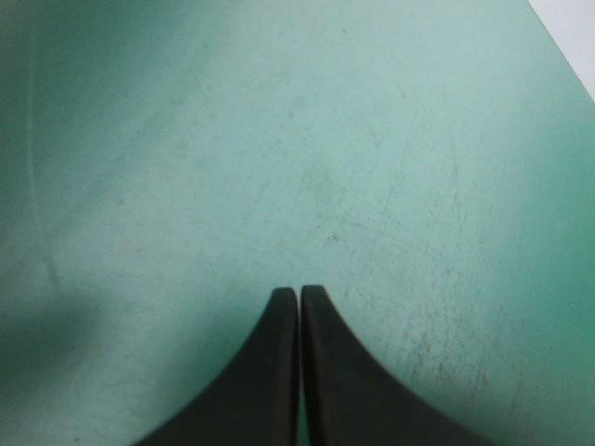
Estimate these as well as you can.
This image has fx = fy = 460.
Which one is deeper in the image, point (101, 132) or point (254, 215)?

Point (254, 215)

Guess how far point (174, 400) is from the lens.

8.5 inches

Can you measure point (553, 410) to point (101, 132)?

17.1 inches

Along the viewing direction, how far away is point (553, 410)?

16.2 inches

From where this photo was taken, how far away is point (506, 303)?

15.6 inches

Give me the depth of point (531, 96).

19.6 inches

Please give distance of point (254, 215) from point (506, 303).

10.2 inches

What's the range from the camera to point (30, 38)?

8.1 inches

